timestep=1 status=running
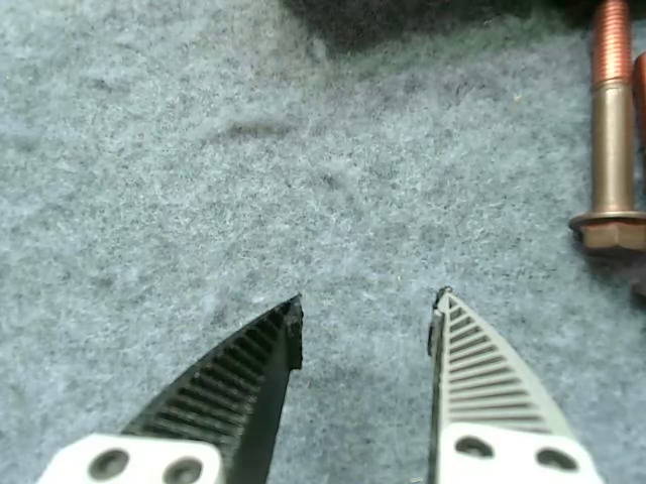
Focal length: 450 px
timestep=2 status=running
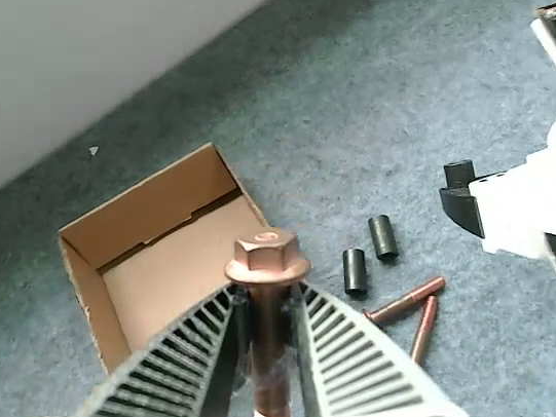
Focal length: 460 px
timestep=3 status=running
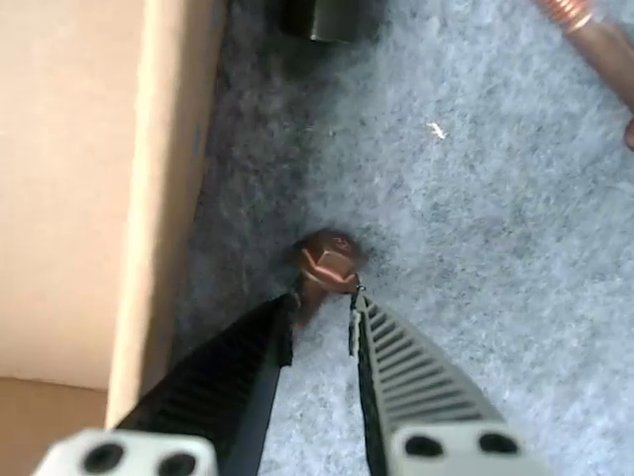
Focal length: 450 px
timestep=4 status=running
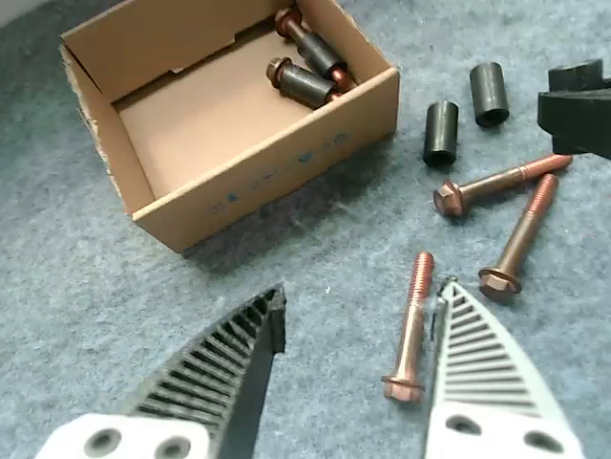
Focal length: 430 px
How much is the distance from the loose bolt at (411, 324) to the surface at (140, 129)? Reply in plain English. Measured in 3D, the distance from the loose bolt at (411, 324) to the surface at (140, 129) is 0.219 m.
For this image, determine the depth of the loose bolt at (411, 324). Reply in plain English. The loose bolt at (411, 324) is at a depth of 0.210 m.
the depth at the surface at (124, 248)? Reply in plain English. The z-distance from the camera to the surface at (124, 248) is 0.267 m.
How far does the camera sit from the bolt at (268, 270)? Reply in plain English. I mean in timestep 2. As far as I can tell, the bolt at (268, 270) is 0.123 m from the camera.
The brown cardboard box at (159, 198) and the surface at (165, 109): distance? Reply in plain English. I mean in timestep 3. Going straight from the brown cardboard box at (159, 198) to the surface at (165, 109) covers 0.014 m.
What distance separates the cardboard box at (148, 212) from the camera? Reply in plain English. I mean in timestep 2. Measured from the camera, the cardboard box at (148, 212) is 0.404 m away.
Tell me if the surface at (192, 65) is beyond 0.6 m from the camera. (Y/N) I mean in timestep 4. N
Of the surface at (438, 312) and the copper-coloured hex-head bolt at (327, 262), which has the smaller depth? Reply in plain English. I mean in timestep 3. Of the surface at (438, 312) and the copper-coloured hex-head bolt at (327, 262), the camera is closer to the copper-coloured hex-head bolt at (327, 262).
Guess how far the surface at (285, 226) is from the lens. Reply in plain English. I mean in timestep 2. Relative to the camera, the surface at (285, 226) sits at a depth of 0.409 m.
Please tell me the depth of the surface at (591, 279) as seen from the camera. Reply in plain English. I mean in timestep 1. Measured from the camera, the surface at (591, 279) is 0.130 m away.
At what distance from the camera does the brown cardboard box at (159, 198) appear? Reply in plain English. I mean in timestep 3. The camera is separated from the brown cardboard box at (159, 198) by 0.073 m.
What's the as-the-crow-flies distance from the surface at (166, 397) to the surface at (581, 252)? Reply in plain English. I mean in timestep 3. The surface at (166, 397) and the surface at (581, 252) are 0.123 m apart.
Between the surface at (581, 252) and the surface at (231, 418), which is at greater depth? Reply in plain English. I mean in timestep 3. Of the surface at (581, 252) and the surface at (231, 418), the more remote from the camera is the surface at (581, 252).
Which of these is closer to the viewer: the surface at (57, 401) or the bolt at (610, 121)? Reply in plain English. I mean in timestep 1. Of the surface at (57, 401) and the bolt at (610, 121), the shallower in depth is the bolt at (610, 121).
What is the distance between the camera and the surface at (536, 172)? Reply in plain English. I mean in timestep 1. In camera coordinates, the surface at (536, 172) has a depth of 0.135 m.
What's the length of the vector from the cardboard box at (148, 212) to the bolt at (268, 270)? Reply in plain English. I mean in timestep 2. The segment joining the cardboard box at (148, 212) and the bolt at (268, 270) has a length of 0.303 m.
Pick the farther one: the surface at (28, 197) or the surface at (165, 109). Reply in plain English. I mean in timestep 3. Of the surface at (28, 197) and the surface at (165, 109), the more remote from the camera is the surface at (28, 197).
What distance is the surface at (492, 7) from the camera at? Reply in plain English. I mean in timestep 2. From the lens, the surface at (492, 7) is about 0.483 m away.
